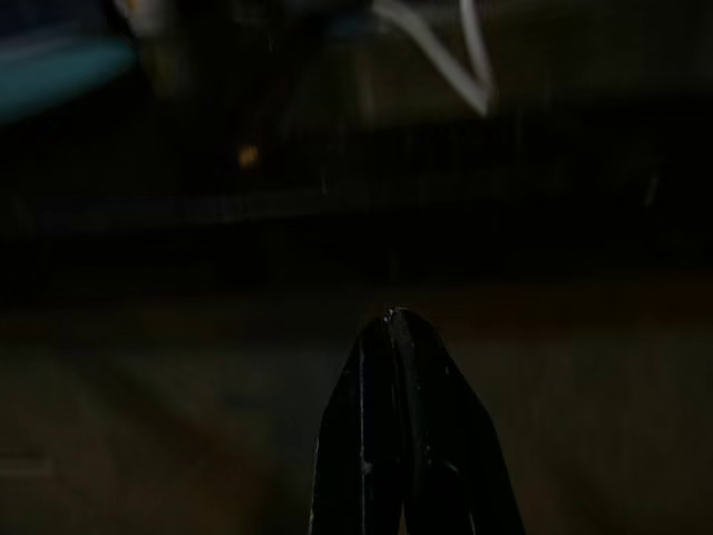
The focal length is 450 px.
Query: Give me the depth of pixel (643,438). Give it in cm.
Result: Looks like 27.8 centimeters.
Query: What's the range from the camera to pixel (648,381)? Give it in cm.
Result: That's 25.1 centimeters.
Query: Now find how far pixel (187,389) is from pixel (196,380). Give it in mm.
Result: I get 13 millimeters.
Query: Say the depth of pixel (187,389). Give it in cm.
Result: Pixel (187,389) sits about 30.1 centimeters away.
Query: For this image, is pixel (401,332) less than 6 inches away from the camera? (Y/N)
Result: Y
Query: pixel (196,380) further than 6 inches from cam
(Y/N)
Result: Y
